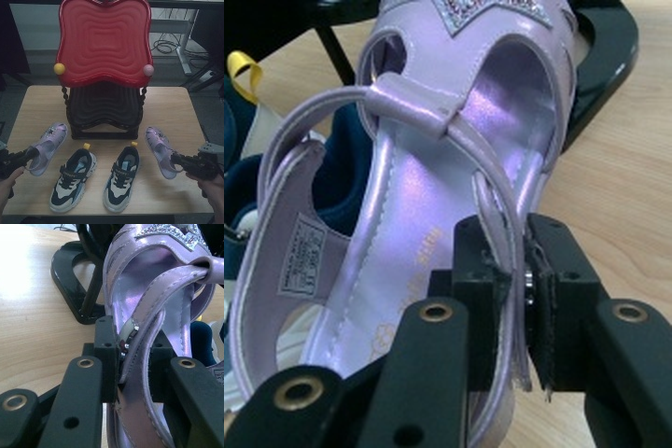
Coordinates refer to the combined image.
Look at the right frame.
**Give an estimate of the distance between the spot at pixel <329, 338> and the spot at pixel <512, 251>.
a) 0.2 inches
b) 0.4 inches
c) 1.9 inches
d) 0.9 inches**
c

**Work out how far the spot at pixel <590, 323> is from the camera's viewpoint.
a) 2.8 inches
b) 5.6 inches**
a

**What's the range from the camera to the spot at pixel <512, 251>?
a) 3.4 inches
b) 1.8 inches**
a

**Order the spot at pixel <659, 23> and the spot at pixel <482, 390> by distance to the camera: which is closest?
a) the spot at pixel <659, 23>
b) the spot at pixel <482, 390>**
b

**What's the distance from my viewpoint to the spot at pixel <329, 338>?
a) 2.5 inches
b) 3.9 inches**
b

